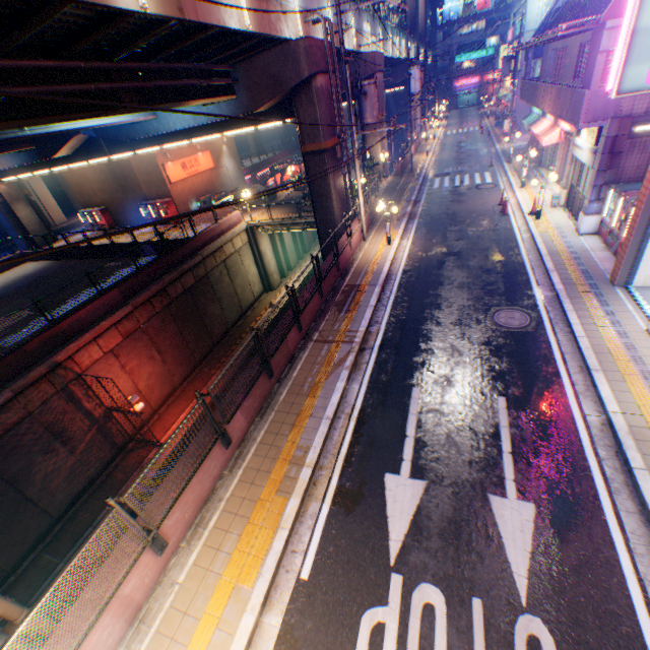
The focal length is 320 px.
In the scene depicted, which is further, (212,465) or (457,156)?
(457,156)

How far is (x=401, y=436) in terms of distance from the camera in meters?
8.02

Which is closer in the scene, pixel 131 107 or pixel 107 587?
pixel 131 107

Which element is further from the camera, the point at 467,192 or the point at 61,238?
the point at 61,238

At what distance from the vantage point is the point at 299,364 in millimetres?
10648

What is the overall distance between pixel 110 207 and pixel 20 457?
27383 millimetres

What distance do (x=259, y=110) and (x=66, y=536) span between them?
2143 centimetres

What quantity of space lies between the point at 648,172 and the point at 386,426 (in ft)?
33.8

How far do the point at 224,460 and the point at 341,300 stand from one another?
7769mm

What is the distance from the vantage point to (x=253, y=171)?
47.6 meters

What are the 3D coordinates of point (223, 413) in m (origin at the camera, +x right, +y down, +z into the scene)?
(-2.33, 2.05, 7.49)

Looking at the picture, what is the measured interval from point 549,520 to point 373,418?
4034 millimetres

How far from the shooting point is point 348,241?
15.7 meters

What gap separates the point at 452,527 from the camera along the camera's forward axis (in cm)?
621

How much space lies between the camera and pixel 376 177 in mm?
28656

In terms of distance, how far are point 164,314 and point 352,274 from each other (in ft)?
37.3

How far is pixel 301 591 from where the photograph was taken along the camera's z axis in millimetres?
5816

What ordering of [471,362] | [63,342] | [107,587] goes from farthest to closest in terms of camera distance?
1. [63,342]
2. [471,362]
3. [107,587]

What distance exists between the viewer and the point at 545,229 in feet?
50.8

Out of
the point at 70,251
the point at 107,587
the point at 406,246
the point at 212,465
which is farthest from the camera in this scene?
the point at 70,251

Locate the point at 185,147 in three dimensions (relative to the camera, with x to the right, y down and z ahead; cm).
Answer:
(-1296, -1645, 3017)

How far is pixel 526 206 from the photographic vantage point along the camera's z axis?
18.3m

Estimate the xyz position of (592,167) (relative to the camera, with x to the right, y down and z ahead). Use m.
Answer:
(10.91, -6.44, 13.25)
